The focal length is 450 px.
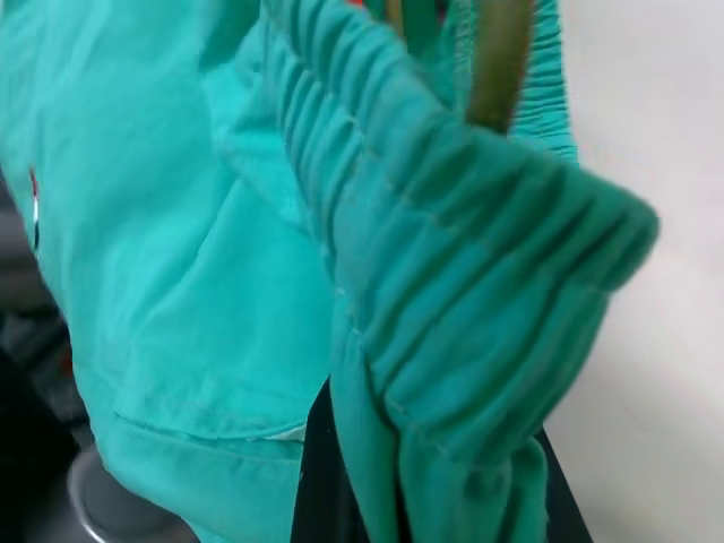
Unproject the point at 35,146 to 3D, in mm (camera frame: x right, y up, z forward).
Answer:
(-113, 44, 156)

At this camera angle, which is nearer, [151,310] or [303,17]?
[303,17]

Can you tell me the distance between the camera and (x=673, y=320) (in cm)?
16.7

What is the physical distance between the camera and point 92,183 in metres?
0.14

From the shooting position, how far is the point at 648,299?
0.17m

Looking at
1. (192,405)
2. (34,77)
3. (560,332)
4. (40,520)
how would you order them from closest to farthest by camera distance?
1. (560,332)
2. (192,405)
3. (34,77)
4. (40,520)

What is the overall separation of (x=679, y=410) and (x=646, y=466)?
0.079 feet

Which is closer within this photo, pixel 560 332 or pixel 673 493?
pixel 560 332

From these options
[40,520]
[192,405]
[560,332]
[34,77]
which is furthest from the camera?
[40,520]

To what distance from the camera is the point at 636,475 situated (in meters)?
0.16

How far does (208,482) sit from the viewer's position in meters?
0.11

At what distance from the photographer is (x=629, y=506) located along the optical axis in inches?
6.17

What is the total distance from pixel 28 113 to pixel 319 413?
163mm

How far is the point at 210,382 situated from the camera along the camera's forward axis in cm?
11.4

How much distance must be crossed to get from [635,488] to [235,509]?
0.14 meters

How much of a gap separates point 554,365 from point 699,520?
14.8 cm

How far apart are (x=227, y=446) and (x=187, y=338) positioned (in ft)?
0.10

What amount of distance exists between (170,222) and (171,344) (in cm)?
3.7

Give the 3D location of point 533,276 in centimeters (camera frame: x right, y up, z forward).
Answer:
(2.4, -0.1, 6.1)

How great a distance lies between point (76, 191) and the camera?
144mm

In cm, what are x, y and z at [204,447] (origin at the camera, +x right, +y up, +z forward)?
(-3.8, -4.4, 11.0)

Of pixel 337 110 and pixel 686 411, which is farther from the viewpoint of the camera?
pixel 686 411

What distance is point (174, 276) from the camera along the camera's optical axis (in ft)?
0.41
